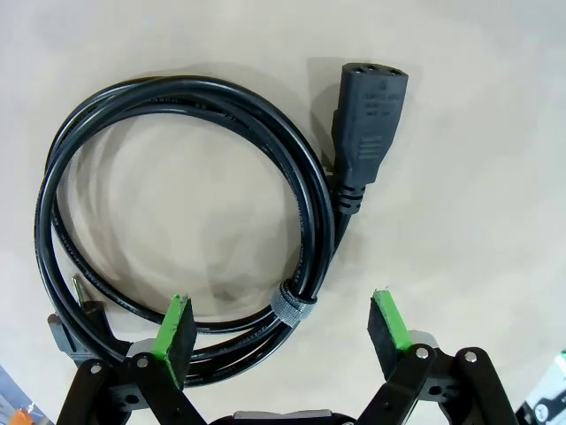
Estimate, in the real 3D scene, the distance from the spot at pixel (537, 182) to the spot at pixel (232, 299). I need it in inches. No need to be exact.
7 inches
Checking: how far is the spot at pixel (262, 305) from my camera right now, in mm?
165 millimeters
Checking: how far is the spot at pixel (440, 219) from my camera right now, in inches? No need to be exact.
6 inches
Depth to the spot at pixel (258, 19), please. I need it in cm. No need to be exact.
10 centimeters
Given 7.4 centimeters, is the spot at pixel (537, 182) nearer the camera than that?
no
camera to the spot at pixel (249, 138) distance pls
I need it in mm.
120 millimeters
